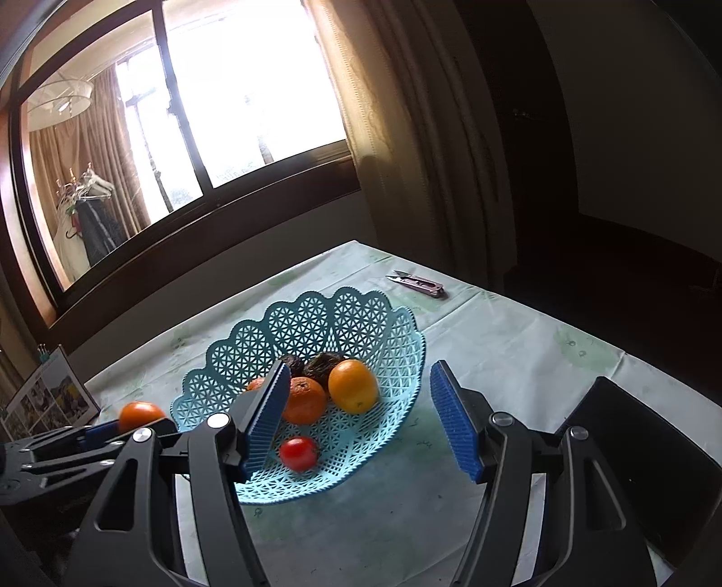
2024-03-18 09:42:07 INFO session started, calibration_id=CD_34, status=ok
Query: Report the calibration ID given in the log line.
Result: The calibration ID is CD_34.
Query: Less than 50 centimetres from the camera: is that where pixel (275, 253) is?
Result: no
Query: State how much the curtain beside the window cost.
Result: I can't tell the curtain's price from the photo.
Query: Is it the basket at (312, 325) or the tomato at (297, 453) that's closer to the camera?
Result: The tomato.
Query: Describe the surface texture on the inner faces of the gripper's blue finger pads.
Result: Fine parallel ridges
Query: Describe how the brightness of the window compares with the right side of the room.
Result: The window is bright and overexposed, while the right side of the room is very dark.
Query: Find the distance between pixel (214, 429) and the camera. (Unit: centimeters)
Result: 6 centimetres, roughly.
